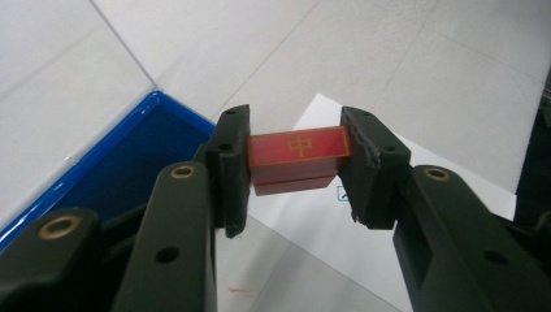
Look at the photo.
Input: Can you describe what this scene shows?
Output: A black two-fingered gripper is in the foreground above a light-coloured tiled surface. A red block with a gold character on it is between its fingers. A blue tray lies to the left, and a white sheet of paper is underneath.
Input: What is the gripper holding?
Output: A small red block
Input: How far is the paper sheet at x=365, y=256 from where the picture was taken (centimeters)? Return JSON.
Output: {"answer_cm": 16.2}
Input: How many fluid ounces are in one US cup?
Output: 8 fluid ounces
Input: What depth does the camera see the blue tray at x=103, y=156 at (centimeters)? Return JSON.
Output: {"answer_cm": 16.7}
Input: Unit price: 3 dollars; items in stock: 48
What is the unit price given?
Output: The unit price is 3 dollars.
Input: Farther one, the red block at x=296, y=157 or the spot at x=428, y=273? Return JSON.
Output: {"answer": "red block at x=296, y=157"}
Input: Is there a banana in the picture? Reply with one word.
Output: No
